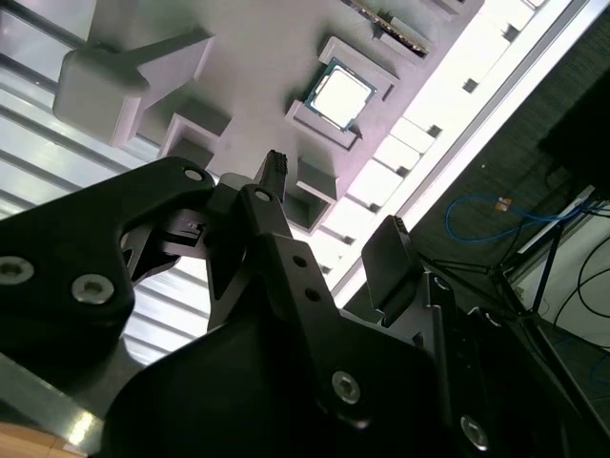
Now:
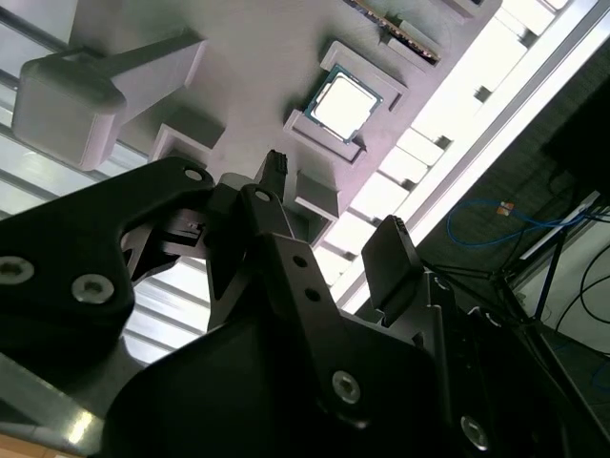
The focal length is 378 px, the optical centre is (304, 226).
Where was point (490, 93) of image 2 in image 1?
[476, 84]
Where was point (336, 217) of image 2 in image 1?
[335, 200]
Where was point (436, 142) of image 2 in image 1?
[427, 131]
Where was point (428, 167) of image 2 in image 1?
[420, 154]
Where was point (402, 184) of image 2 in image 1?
[396, 171]
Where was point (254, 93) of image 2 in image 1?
[258, 85]
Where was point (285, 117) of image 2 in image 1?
[286, 108]
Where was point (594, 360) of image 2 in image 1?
[592, 354]
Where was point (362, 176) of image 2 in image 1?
[359, 162]
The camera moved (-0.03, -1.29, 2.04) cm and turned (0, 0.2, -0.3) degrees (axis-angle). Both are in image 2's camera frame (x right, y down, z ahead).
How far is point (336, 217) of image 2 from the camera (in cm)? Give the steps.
Same point in image 1: (335, 200)
Lens distortion: small
Corrected for the turn = (335, 200) rotated by (0, -0.2, 0.3) degrees = (334, 200)
Parallax in y = 200 − 217 = -17 px
Pixels from centre = 200 − 226 = -26 px
Depth = (focal length × move down − pixels from centre × move ahead) / parallax = (378 × (-1.29) − (-26) × 2.04) / (-17) = (-487.62 − (-53.04)) / (-17) = -434.58 / (-17) = 25.6 cm
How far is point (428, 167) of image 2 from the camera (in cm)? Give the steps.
Same point in image 1: (420, 154)
Lens distortion: small
Corrected for the turn = (420, 154) rotated by (0, -0.2, 0.3) degrees = (419, 155)
Parallax in y = 155 − 167 = -12 px
Pixels from centre = 155 − 226 = -71 px
Depth = (focal length × move down − pixels from centre × move ahead) / parallax = (378 × (-1.29) − (-71) × 2.04) / (-12) = (-487.62 − (-144.84)) / (-12) = -342.78 / (-12) = 28.6 cm
